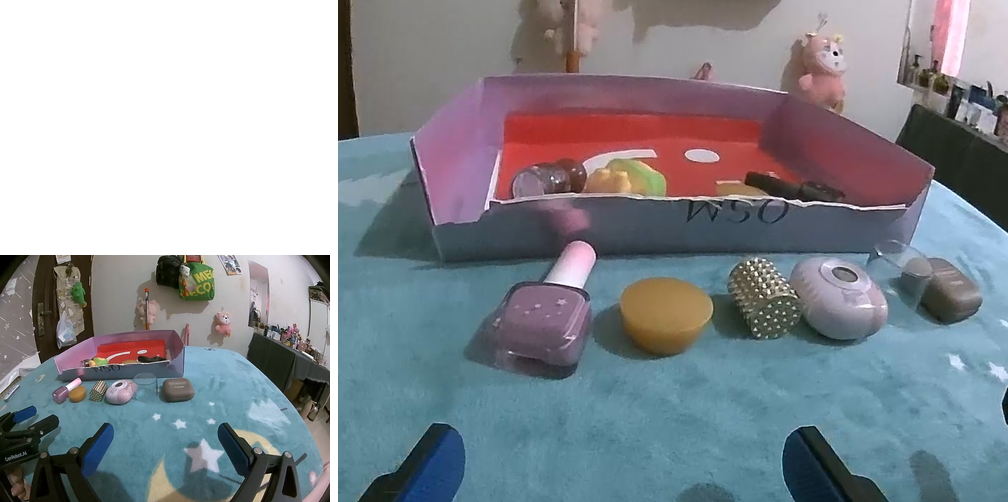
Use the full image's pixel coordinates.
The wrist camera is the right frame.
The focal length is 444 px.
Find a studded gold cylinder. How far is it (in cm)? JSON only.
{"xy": [764, 298], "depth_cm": 18.0}
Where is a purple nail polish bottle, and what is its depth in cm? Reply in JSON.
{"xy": [545, 320], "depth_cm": 16.3}
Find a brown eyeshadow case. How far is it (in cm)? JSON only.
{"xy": [947, 288], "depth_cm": 20.8}
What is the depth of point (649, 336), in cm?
17.1
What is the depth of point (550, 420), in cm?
14.9
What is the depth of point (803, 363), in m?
0.18
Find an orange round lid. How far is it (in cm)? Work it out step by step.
Position in the image: (666, 310)
Endpoints: (620, 317), (711, 317)
Apparent size = 711 - 620 = 91 px
Physical size ≈ 3.7 cm
Distance = focal length * physical size / apparent size = 444 * 3.7 / 91 = 18.1 cm
